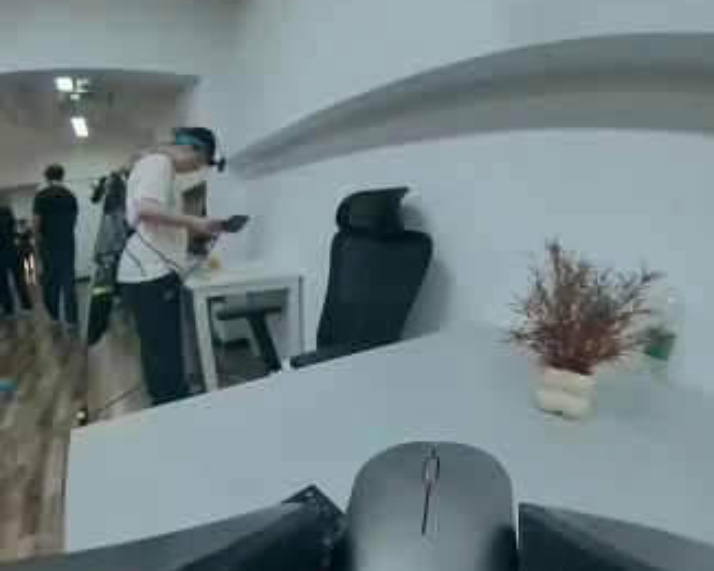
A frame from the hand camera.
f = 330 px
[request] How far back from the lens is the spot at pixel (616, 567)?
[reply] 0.036 metres
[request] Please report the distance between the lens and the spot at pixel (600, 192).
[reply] 0.664 metres
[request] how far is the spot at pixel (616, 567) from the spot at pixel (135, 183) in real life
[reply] 2.005 metres
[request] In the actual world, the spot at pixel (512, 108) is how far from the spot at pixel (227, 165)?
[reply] 2.358 metres
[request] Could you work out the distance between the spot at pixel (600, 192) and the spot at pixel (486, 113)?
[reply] 0.420 metres
